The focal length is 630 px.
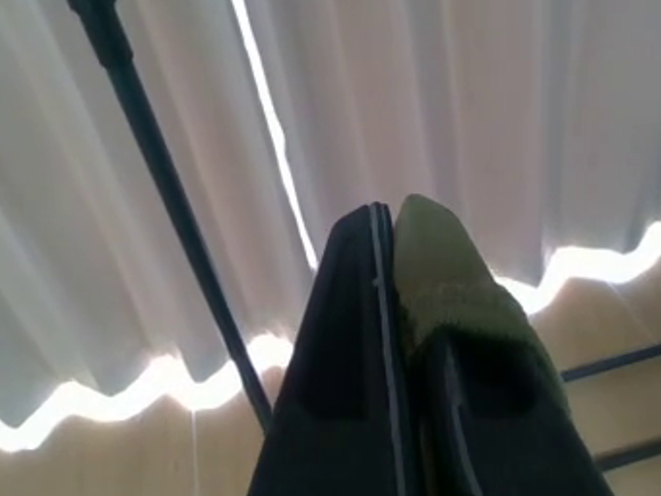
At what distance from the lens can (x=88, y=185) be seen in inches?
35.18

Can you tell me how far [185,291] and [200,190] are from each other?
0.590 ft

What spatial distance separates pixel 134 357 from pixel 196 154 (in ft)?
1.45

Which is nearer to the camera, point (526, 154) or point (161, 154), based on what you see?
point (161, 154)

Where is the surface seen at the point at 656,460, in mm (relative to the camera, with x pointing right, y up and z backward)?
(482, -315, -917)

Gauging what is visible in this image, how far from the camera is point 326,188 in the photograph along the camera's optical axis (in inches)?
38.09

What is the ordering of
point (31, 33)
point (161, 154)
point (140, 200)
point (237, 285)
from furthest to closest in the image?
point (237, 285) > point (140, 200) > point (31, 33) > point (161, 154)

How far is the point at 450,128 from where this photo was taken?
94.5 cm

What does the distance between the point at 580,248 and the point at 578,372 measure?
0.25 meters

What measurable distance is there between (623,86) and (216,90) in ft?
2.00

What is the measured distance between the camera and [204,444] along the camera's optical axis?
1102mm

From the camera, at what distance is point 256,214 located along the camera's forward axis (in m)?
0.97

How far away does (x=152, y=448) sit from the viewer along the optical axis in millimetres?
1116

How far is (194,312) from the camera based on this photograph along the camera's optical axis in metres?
1.07

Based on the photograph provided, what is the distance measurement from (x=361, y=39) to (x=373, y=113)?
0.11 metres

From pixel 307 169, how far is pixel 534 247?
44.6 cm

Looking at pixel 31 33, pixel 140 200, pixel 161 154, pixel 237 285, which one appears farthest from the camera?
pixel 237 285

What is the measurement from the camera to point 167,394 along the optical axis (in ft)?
3.92

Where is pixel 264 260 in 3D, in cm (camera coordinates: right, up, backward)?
(-10.9, -2.0, -104.1)

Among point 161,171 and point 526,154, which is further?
point 526,154

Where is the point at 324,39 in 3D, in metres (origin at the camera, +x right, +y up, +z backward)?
(-0.008, 0.274, -0.830)

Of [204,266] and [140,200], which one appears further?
[140,200]

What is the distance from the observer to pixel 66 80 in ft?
2.54
